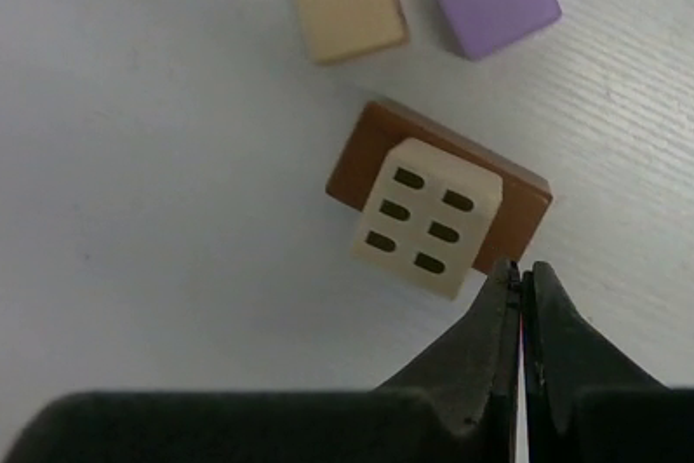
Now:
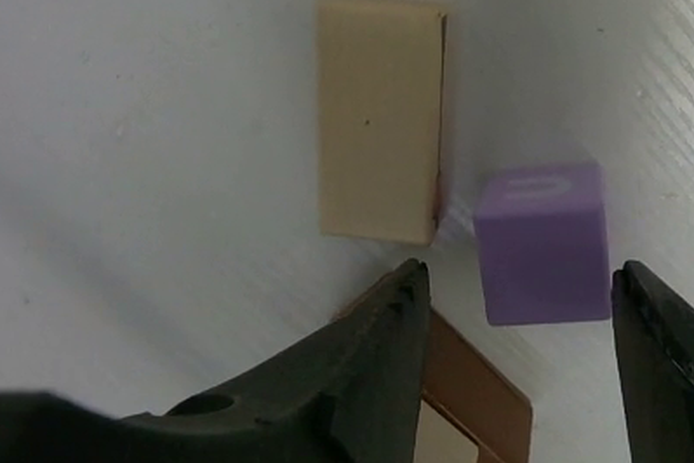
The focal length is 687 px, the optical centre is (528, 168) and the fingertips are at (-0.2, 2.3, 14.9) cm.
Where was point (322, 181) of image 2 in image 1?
[302, 13]
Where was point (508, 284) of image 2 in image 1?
[470, 15]
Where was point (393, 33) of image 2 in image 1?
out of view
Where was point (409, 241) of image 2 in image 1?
[388, 41]
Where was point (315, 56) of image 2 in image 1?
out of view
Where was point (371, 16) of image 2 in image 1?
out of view
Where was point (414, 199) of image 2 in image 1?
[380, 1]
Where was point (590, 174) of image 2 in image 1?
out of view
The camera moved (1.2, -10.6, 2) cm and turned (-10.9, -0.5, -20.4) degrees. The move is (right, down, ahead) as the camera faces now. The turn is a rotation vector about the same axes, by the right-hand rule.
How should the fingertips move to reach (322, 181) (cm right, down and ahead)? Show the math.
In image 1: (302, 13)
Lens distortion: small
Corrected for the turn = (302, 13) rotated by (10.9, 0.5, 20.4) degrees = (389, -205)
Parallax in y = -205 - 181 = -386 px
Pixels from centre = -205 - 168 = -373 px
Depth = (focal length * move down - pixels from centre * move ahead) / parallax = (687 * (-10.6) - (-373) * 2) / (-386) = (-7282.2 - (-746)) / (-386) = -6536.2 / (-386) = 16.9 cm
Right of the camera = (x - centre x) * depth / focal length = (322 - 528) * 16.9 / 687 = -5.1 cm
Down from the camera = (y - centre y) * depth / focal length = (181 - 168) * 16.9 / 687 = 0.3 cm
Offset = (right, down, depth) - fingertips = (-5.1, 0.3, 16.9) - (-0.2, 2.3, 14.9) = (-4.9, -2.0, 2.0) cm
Is that point where the fingertips would close? no
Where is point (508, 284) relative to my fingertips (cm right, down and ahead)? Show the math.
In image 1: (470, 15)
Lens distortion: small
Corrected for the turn = (470, 15) rotated by (10.9, 0.5, 20.4) degrees = (557, -138)
Parallax in y = -138 - 284 = -422 px
Pixels from centre = -138 - 168 = -306 px
Depth = (focal length * move down - pixels from centre * move ahead) / parallax = (687 * (-10.6) - (-306) * 2) / (-422) = (-7282.2 - (-612)) / (-422) = -6670.2 / (-422) = 15.8 cm
Right of the camera = (x - centre x) * depth / focal length = (508 - 528) * 15.8 / 687 = -0.5 cm
Down from the camera = (y - centre y) * depth / focal length = (284 - 168) * 15.8 / 687 = 2.7 cm
Offset = (right, down, depth) - fingertips = (-0.5, 2.7, 15.8) - (-0.2, 2.3, 14.9) = (-0.3, 0.4, 0.9) cm
Is that point where the fingertips would close? yes
